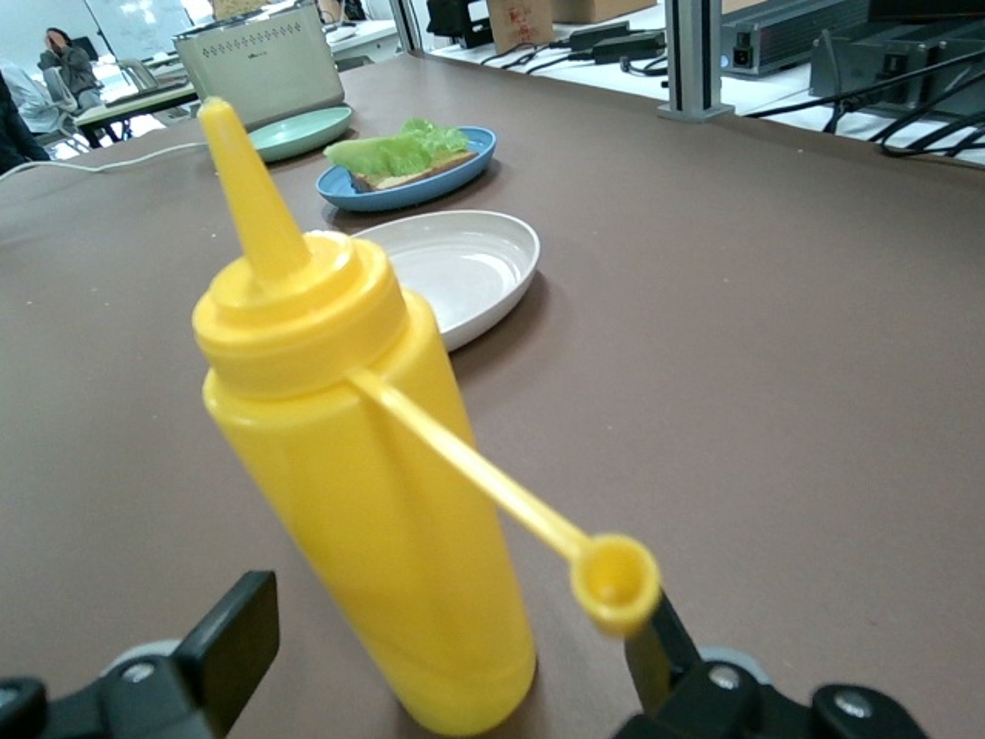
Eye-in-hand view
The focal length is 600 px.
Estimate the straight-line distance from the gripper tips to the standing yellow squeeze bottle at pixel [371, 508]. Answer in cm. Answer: That's about 6 centimetres.
